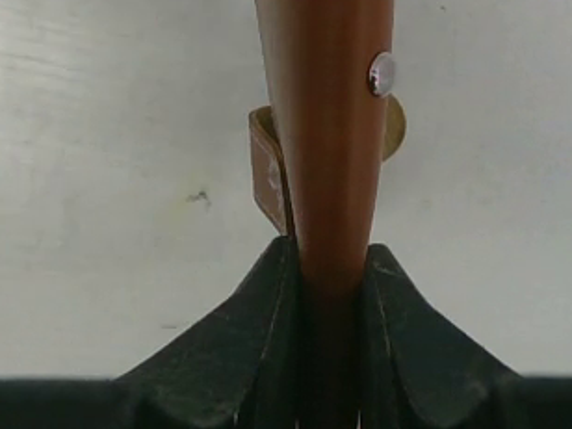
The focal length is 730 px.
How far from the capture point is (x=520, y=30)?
0.780ft

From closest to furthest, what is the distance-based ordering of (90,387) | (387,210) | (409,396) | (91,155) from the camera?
1. (90,387)
2. (409,396)
3. (91,155)
4. (387,210)

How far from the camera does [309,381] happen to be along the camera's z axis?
5.00 inches

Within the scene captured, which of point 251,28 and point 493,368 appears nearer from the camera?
point 493,368

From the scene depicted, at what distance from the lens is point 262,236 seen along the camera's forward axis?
25.3 cm

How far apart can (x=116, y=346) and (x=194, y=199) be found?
6.1 cm

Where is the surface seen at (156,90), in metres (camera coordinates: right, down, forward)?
(-0.039, -0.038, 0.223)

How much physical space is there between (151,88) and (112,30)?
2.0cm

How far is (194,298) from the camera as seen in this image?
0.846ft

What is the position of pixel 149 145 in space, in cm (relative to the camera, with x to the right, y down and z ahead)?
(-4.2, -2.2, 23.1)

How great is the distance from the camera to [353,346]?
127 mm

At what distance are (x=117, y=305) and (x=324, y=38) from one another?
0.172 m

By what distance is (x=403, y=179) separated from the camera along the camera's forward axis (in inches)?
9.99

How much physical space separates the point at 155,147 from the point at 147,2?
45 millimetres

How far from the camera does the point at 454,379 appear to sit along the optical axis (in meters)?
0.079

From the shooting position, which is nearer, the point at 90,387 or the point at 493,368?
the point at 90,387

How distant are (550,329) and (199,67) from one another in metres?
0.182

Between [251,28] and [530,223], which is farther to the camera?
[530,223]

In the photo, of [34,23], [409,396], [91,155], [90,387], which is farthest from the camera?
[91,155]

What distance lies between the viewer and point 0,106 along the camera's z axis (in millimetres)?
217

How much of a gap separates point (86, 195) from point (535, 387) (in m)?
0.214

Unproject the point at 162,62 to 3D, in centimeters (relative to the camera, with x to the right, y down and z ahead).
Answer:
(-3.7, -4.6, 22.0)

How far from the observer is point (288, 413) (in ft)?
0.332
